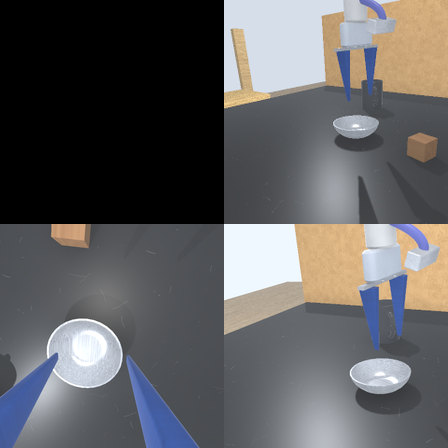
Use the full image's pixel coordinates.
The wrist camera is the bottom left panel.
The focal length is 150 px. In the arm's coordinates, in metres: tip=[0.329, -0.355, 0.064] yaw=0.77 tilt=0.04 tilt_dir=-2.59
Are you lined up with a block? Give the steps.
Block: at (71, 234)
Going straight down, the gripper lands at: (99, 329)
Offset right in the image ≈ -0.033 m
Offset up in the image ≈ 0.125 m
Image right, in the arm's axes = (cos(yaw), sin(yaw)) = (cos(0.77), sin(0.77)) = (0.718, 0.696)
Image up, in the arm's axes = (-sin(yaw), cos(yaw)) = (-0.696, 0.718)
Move = offset right * image right + offset up * image up = -0.033 * (0.718, 0.696) + 0.125 * (-0.696, 0.718) = (-0.111, 0.067) m
Goal = tip + move = (0.329, -0.355) + (-0.111, 0.067) = (0.218, -0.288) m
Distance to move = sqrt((-0.111)^2 + 0.067^2) = 0.130 m
Lined up (within 0.02 m)? 0.130 >= 0.02, so no
